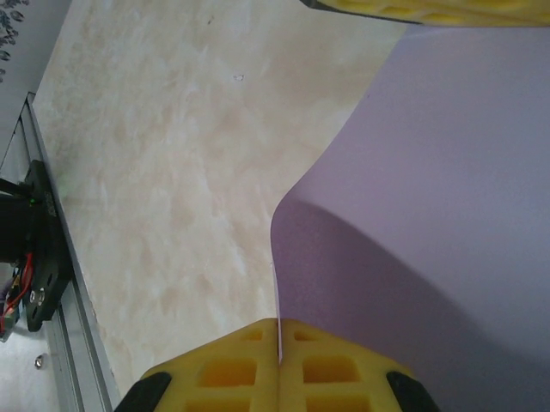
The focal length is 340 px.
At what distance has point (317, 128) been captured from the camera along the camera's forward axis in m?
0.128

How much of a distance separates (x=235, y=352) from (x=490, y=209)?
0.232 ft

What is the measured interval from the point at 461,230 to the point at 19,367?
367 millimetres

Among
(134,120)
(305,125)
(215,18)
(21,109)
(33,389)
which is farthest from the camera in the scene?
(21,109)

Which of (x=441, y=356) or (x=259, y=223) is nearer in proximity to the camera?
(x=441, y=356)

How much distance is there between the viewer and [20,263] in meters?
0.308

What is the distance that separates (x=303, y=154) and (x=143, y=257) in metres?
0.119

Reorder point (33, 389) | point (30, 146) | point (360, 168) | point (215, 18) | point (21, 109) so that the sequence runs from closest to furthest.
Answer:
point (360, 168) → point (215, 18) → point (33, 389) → point (30, 146) → point (21, 109)

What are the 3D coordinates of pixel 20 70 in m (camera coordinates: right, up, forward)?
(-0.383, 0.209, 0.502)

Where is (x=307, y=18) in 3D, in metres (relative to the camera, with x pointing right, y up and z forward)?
(0.014, 0.082, 0.143)

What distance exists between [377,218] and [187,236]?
0.101 meters

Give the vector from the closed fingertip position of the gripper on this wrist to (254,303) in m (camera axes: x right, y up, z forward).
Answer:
(-0.009, -0.001, 0.038)

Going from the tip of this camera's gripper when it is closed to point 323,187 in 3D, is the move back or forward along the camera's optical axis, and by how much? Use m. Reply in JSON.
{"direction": "forward", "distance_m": 0.027}

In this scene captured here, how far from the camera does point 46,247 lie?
285mm

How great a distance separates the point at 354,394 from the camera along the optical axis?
5.8 cm

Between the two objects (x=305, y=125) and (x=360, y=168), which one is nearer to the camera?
(x=360, y=168)

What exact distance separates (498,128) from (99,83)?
0.326 meters

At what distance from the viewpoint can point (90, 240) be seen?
250mm

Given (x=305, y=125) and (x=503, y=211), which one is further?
(x=305, y=125)

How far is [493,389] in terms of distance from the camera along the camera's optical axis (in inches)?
3.02

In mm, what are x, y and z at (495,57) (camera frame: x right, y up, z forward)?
(60, 41, 91)

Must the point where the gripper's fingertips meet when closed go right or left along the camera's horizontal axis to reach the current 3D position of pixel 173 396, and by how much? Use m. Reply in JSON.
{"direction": "left", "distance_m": 0.018}

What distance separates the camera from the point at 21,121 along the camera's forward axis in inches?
20.34

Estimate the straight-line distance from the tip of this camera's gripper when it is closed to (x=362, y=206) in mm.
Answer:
48

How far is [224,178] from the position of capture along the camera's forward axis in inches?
6.26

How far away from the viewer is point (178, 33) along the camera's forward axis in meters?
0.222

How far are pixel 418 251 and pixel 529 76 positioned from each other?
0.052m
